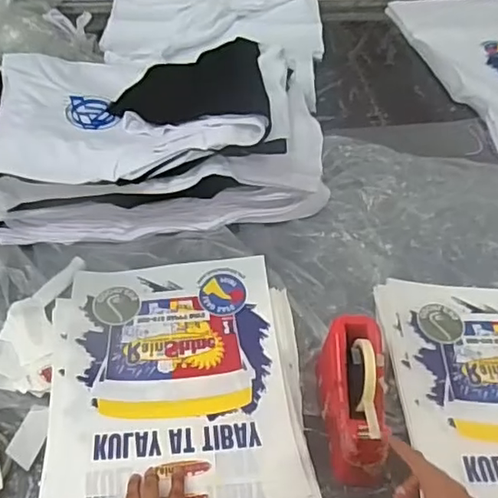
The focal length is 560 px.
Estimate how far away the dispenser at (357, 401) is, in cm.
76.7
